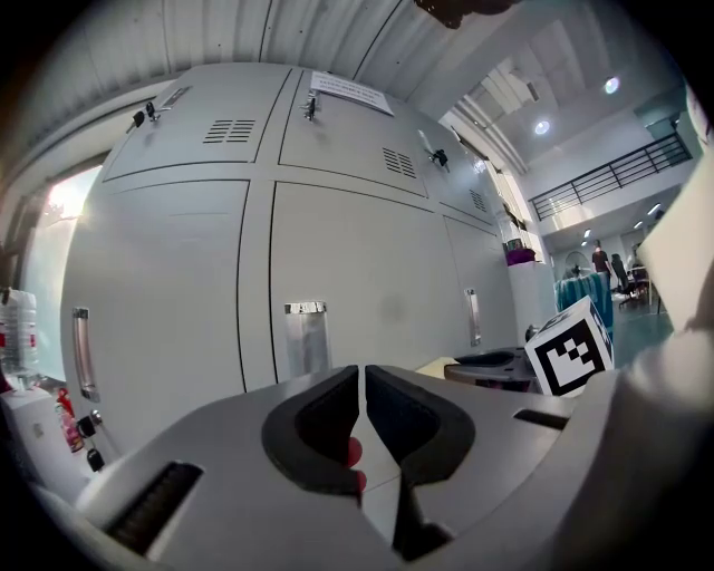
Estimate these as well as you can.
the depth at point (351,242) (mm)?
~196 mm
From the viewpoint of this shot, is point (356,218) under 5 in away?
No
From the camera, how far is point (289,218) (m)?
~0.170 m
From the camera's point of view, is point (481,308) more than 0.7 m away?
No
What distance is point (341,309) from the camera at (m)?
~0.176 m
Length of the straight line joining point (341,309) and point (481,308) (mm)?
~287 mm
